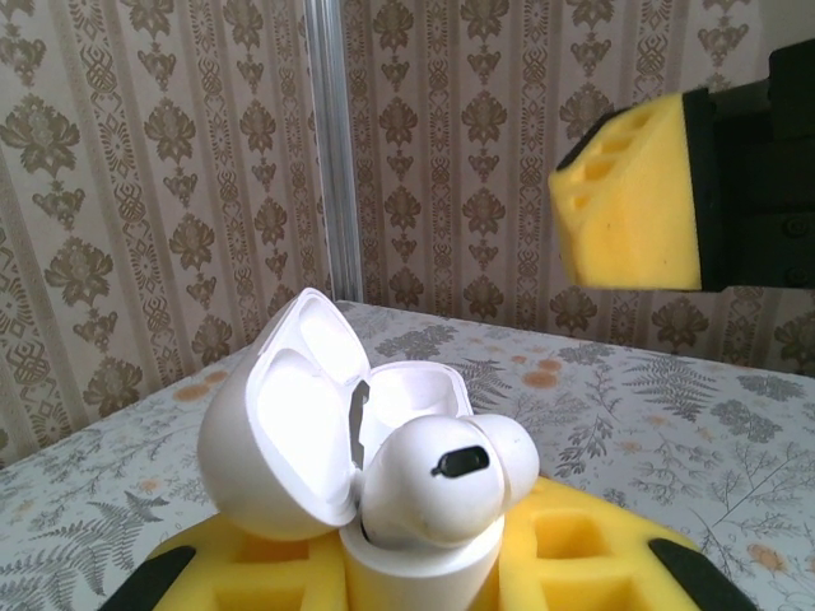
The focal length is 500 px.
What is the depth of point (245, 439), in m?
0.06
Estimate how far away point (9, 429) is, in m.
0.47
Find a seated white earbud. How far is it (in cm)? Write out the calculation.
Location: (446, 476)
Opposite edges: (447, 416), (450, 547)
Size in pixels = sqrt((450 - 447)^2 + (547 - 416)^2) = 131 px
True size: about 1.6 cm
Depth = focal length * true size / size in pixels = 500 * 1.6 / 131 = 6.1 cm
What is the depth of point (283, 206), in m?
0.77
